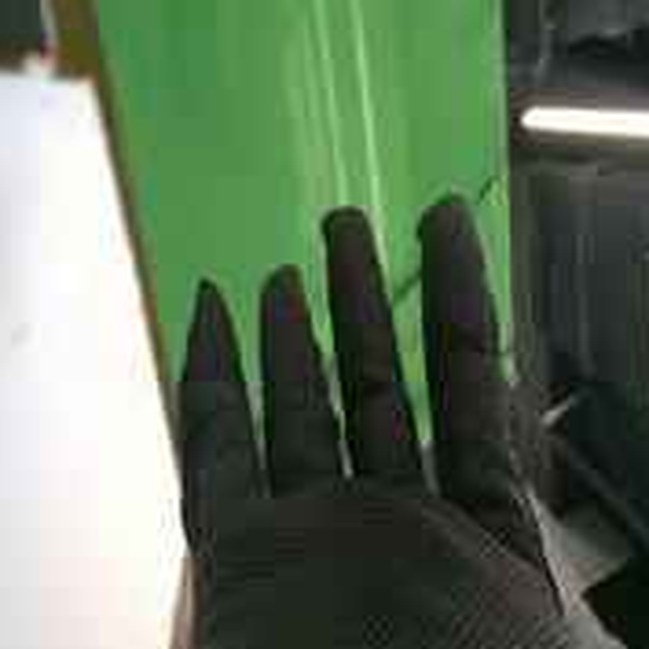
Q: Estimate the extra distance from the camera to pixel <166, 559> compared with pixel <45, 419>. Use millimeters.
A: approx. 165 millimetres
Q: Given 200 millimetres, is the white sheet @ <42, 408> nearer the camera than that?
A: no
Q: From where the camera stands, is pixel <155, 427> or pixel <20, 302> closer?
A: pixel <20, 302>
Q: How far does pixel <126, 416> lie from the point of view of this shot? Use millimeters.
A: approx. 391 millimetres
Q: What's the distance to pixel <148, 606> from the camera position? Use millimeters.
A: approx. 380 millimetres
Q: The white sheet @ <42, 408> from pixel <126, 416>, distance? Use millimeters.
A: approx. 120 millimetres
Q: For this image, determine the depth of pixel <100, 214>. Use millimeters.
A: approx. 411 millimetres
